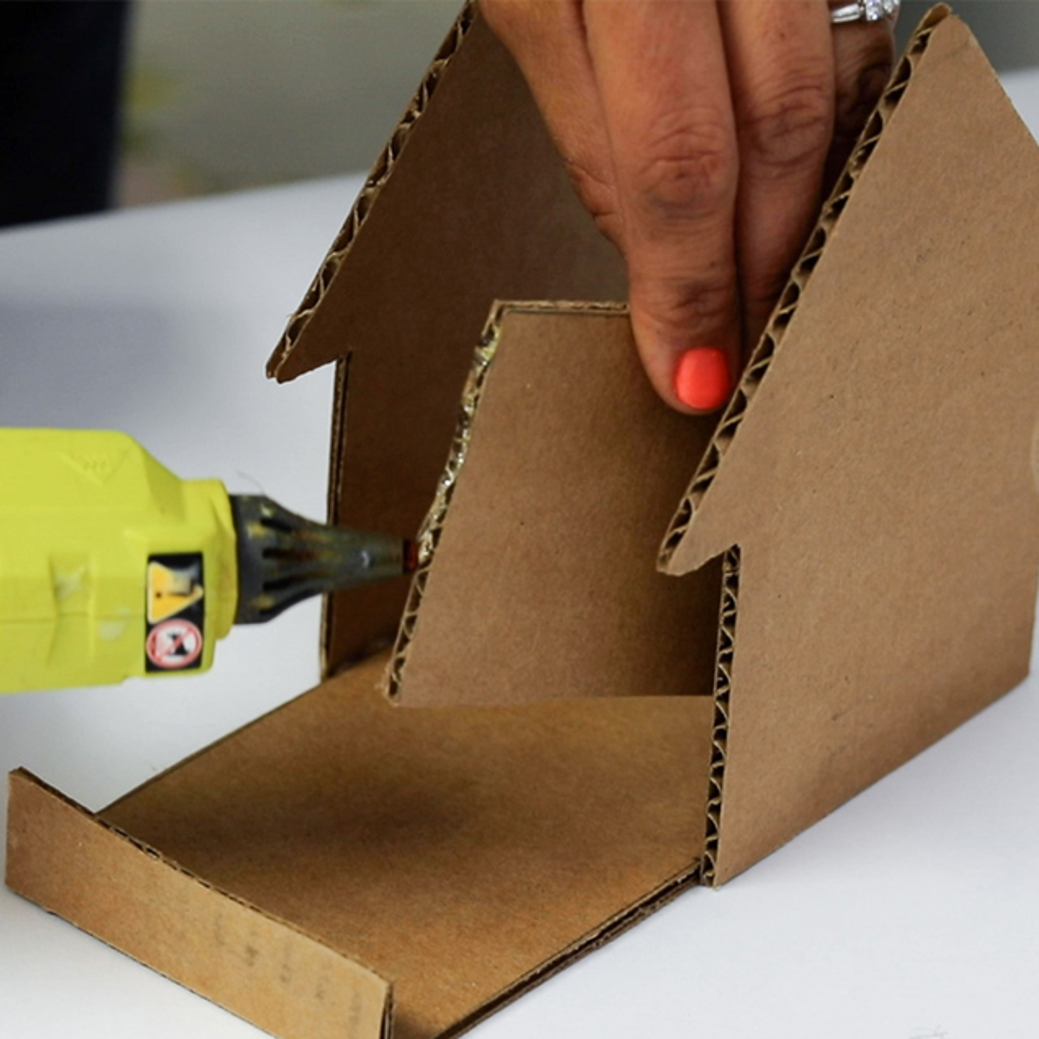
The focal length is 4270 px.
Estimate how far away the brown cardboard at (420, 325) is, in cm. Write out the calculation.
Edges: (473, 6), (324, 673)
Real size ≈ 13.6 cm
Apparent size = √((473 - 324)² + (673 - 6)²) = 683 px
Distance = focal length × real size / apparent size = 4270 × 13.6 / 683 = 85.0 cm
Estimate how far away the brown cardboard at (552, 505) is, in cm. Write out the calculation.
Edges: (540, 303), (540, 702)
Real size ≈ 7.3 cm
Apparent size = 702 - 303 = 399 px
Distance = focal length × real size / apparent size = 4270 × 7.3 / 399 = 78.1 cm
